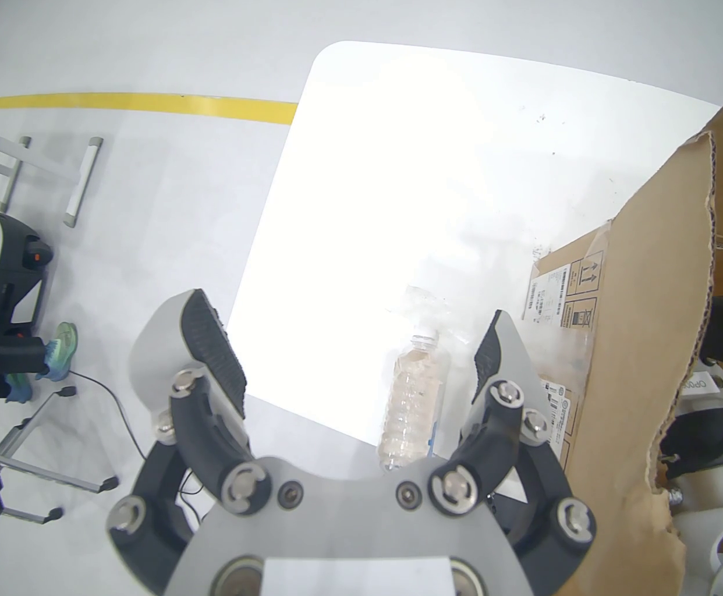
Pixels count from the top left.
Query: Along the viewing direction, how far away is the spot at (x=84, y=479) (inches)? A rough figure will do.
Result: From the lens, the spot at (x=84, y=479) is about 44 inches away.
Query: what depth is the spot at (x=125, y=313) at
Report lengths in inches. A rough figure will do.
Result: In camera coordinates, the spot at (x=125, y=313) has a depth of 46 inches.
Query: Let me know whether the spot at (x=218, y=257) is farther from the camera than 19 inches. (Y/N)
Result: Y
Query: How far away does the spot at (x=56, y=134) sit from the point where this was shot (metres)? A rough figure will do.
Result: Seen from the camera, the spot at (x=56, y=134) lies at a depth of 1.38 metres.
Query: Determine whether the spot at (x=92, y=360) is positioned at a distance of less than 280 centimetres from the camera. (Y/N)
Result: Y
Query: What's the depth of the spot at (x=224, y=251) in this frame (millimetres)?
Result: The camera sees the spot at (x=224, y=251) at a depth of 1120 millimetres.
